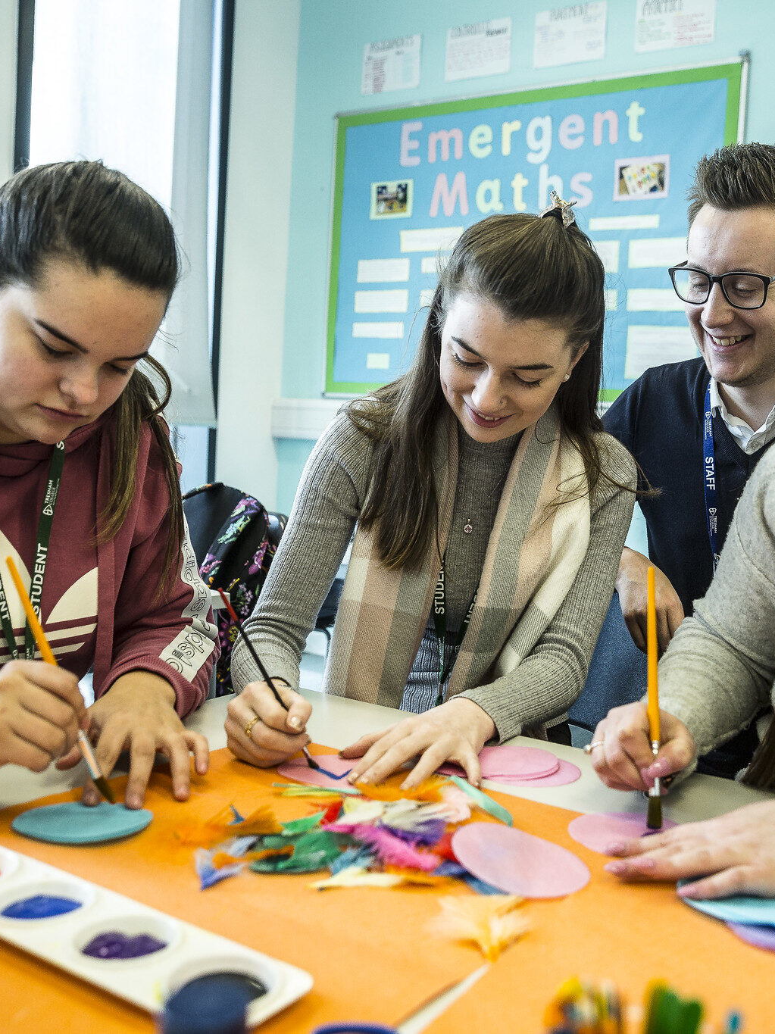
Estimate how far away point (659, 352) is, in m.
3.256
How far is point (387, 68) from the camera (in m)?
3.734
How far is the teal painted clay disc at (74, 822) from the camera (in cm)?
89.9
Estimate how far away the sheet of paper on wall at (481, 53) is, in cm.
354.1
